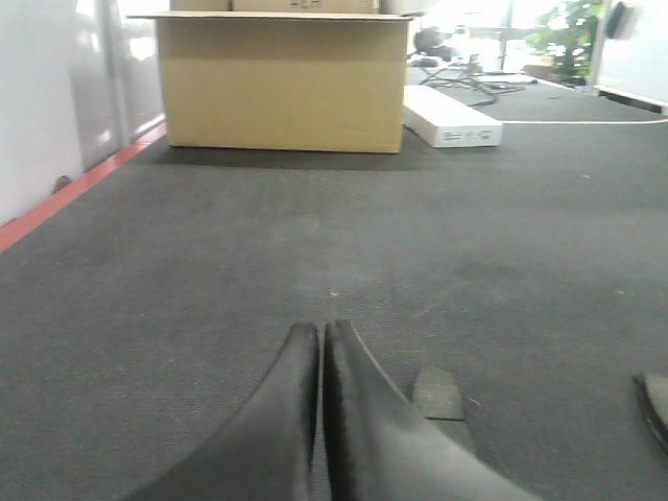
Question: which is deeper point (x=45, y=92) or point (x=110, y=19)
Answer: My answer is point (x=110, y=19).

Question: Would you say point (x=483, y=382) or point (x=504, y=164) is farther from the camera?
Answer: Point (x=504, y=164), it's more distant.

Question: Could you check if point (x=104, y=217) is closer to the camera than 160 centimetres? (Y/N)
Answer: Y

Question: Using depth, how far is point (x=104, y=217) from point (x=47, y=362), in centimetres?
Answer: Around 31.0 centimetres, point to point.

Question: Depth estimate for point (x=47, y=362), please. Report lengths in centimetres.
Answer: Looks like 39.8 centimetres.

